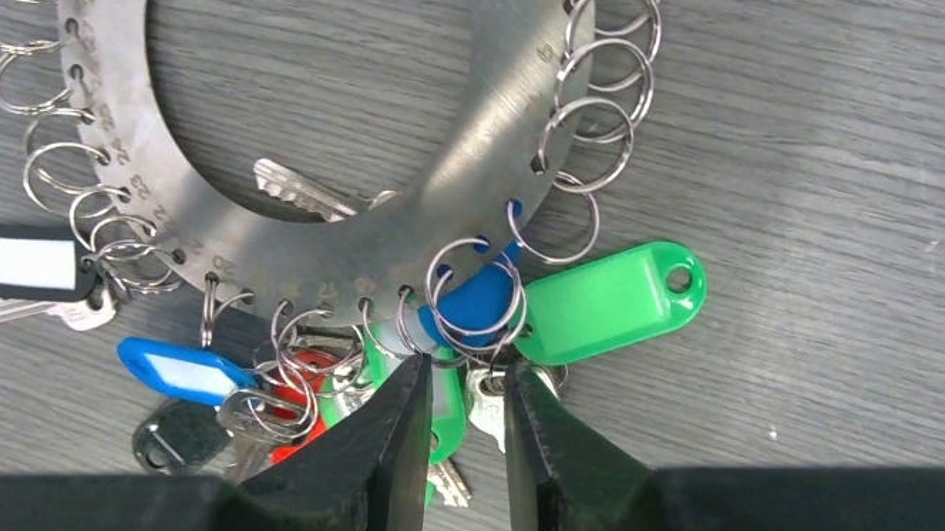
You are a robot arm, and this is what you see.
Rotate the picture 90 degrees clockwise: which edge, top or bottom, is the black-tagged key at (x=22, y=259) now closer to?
Top
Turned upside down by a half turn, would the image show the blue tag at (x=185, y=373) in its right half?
Yes
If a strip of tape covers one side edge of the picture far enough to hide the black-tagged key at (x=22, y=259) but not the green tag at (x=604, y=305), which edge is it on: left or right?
Left
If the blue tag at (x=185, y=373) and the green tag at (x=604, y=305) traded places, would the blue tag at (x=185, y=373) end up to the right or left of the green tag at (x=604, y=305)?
Right
